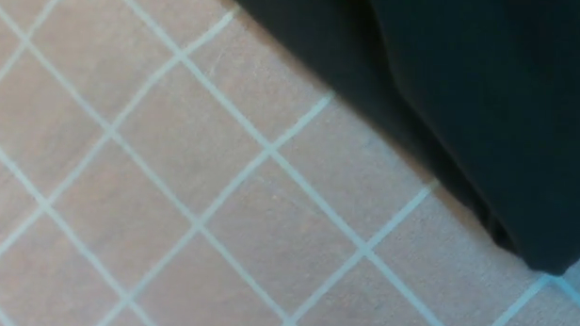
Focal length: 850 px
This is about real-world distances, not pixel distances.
line length point <168, 181> to point <100, 291> = 4.7cm
point <294, 110> distance to camera = 30.3cm
range point <362, 1> to point <243, 250> = 9.7cm
Euclidean distance point <126, 153> to point <294, 110> = 6.5cm
viewer distance to point <243, 250> = 30.6cm
point <168, 181> range from camera = 31.4cm
